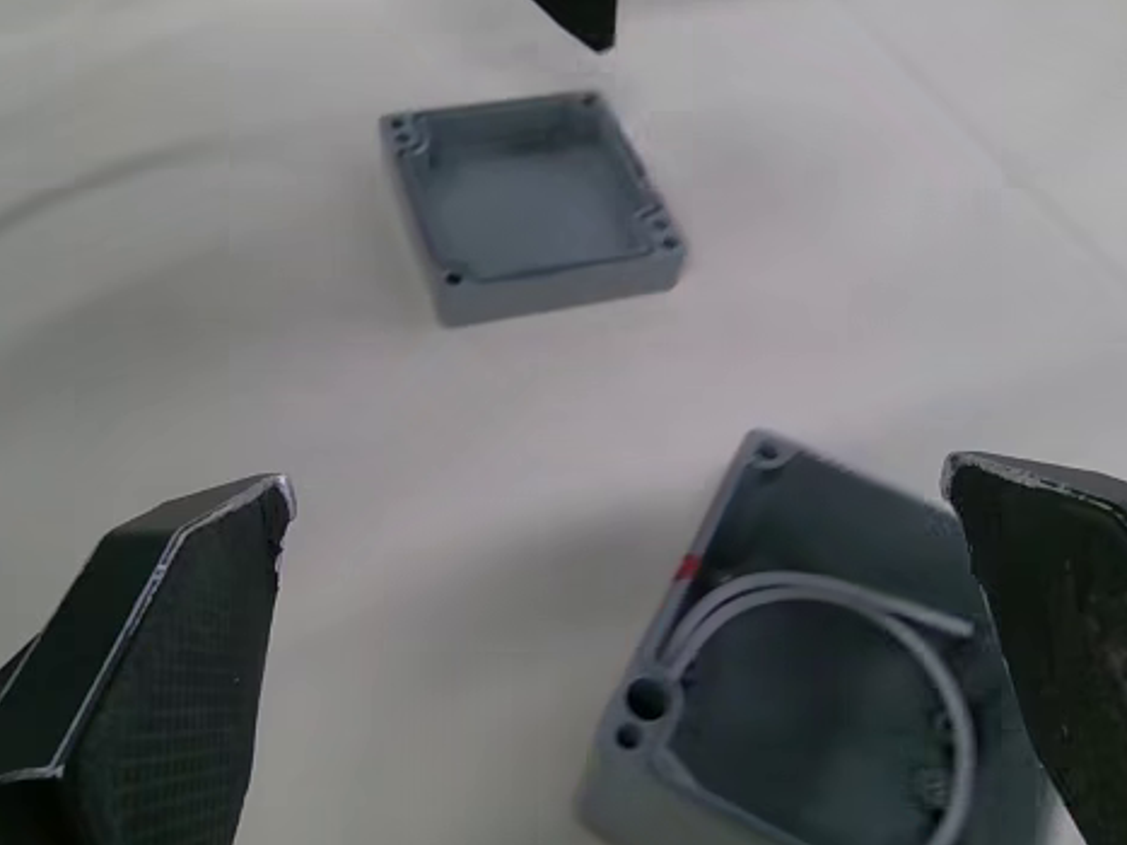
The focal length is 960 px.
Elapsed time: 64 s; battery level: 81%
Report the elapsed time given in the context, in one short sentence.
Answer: The elapsed time is 64 s.
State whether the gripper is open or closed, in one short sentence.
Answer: The gripper is open.
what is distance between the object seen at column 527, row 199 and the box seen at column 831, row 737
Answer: roughly 0.168 meters
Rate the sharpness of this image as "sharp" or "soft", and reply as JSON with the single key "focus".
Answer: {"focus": "soft"}
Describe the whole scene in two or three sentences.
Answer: Two open grey enclosures with holes in their corners sit on a pale surface, and the nearer one has a curved grey cord or strip inside and a small red mark on its rim. Dark gripper fingers show at the left and right edges, with the right one covering part of the nearer enclosure. A dark pointed shape also pokes in at the top of the view.
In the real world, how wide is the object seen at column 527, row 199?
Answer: roughly 0.073 meters
